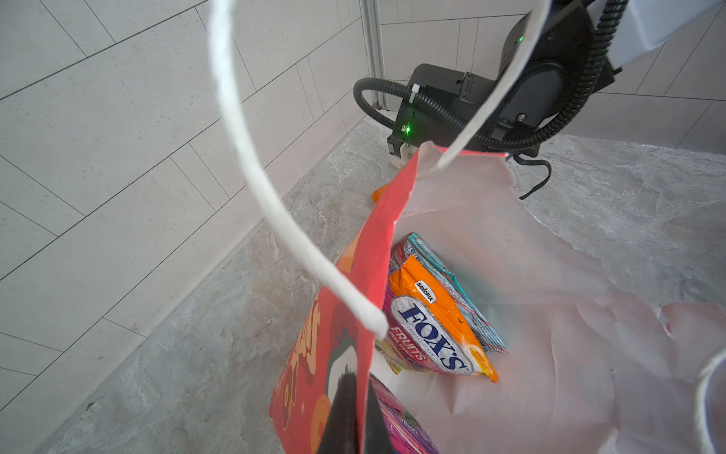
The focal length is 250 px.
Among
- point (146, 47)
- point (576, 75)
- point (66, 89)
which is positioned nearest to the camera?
point (576, 75)

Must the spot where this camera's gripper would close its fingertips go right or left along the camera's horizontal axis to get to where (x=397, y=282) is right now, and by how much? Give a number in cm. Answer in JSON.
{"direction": "right", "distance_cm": 4.2}

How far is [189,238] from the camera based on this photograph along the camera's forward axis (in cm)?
49.4

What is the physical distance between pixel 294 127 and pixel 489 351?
1.833 feet

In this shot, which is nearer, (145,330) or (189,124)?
(189,124)

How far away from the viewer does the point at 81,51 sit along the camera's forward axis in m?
0.316

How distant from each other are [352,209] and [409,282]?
31.3 cm

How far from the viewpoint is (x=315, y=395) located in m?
0.119

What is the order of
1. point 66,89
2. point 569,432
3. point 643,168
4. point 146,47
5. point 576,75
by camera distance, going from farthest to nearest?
point 643,168, point 146,47, point 66,89, point 569,432, point 576,75

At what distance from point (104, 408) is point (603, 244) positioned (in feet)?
2.564

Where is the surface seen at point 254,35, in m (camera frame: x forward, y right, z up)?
(0.460, -0.177, 0.347)

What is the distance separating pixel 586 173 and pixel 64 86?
2.589ft

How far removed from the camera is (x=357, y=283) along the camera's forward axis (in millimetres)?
90

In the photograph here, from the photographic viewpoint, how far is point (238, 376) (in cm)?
37.1

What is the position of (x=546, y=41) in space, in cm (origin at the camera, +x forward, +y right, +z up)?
(19.1, 14.7, 13.9)

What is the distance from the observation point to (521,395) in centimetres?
28.6

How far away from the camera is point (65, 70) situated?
312 millimetres

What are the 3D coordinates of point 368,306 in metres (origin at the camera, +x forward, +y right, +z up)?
(0.081, 0.005, -0.020)

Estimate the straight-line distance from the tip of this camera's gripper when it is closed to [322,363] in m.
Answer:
0.024

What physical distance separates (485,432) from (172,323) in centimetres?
50.2

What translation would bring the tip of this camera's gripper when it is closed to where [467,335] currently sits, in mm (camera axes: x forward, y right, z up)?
(160, 118, -40)

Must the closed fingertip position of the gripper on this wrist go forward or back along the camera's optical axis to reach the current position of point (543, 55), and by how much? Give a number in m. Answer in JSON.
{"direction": "forward", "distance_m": 0.104}

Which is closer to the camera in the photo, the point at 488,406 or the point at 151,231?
the point at 488,406

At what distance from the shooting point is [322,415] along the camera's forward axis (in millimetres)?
106

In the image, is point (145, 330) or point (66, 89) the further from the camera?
point (145, 330)

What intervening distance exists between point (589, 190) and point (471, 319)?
0.358 metres

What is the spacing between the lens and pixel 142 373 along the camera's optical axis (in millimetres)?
406
